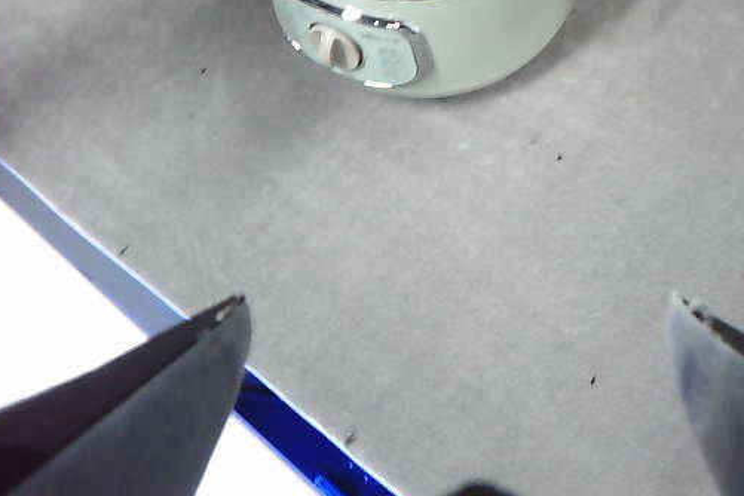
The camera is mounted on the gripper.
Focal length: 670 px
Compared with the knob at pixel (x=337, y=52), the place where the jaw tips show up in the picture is lower.
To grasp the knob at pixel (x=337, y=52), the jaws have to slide left.
